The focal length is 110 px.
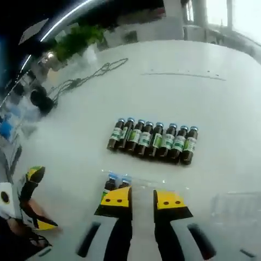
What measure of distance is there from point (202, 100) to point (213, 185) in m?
0.192

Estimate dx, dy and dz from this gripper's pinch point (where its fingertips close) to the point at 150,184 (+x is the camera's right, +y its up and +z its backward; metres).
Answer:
(0.000, -0.025, -0.039)

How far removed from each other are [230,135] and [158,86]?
0.222 meters

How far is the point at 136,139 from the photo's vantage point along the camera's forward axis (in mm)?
198

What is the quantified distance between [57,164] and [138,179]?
0.217 m

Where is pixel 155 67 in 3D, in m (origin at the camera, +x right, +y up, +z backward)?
(0.084, 0.228, -0.365)

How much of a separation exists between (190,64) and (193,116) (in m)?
0.267

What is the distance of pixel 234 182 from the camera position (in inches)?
4.46

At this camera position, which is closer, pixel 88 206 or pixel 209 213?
pixel 209 213

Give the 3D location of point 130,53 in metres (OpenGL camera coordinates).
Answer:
(-0.014, 0.434, -0.546)

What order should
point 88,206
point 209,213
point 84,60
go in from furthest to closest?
point 84,60, point 88,206, point 209,213

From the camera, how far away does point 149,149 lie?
0.181 meters

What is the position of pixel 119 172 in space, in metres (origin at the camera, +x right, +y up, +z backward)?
(-0.020, -0.072, -0.190)

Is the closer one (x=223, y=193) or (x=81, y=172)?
(x=223, y=193)

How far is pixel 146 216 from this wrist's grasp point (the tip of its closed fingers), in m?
0.070

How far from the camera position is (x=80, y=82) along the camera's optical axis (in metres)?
0.479

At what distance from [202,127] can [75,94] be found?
46.4 centimetres

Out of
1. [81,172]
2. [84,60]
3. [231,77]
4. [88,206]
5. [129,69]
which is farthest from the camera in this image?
[84,60]

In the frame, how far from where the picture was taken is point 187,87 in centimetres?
26.3

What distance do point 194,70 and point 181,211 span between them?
0.397m

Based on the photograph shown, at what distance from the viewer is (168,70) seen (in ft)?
1.095

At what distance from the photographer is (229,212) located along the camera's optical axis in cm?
9.0

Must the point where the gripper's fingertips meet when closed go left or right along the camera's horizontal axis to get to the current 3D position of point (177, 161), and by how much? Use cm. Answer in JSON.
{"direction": "right", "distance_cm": 4.6}

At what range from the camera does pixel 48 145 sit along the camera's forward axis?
30.1cm

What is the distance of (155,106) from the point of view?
25.4cm

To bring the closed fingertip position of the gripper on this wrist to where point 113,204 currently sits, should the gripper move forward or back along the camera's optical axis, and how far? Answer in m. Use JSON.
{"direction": "back", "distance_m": 0.047}

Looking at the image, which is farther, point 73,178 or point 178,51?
point 178,51
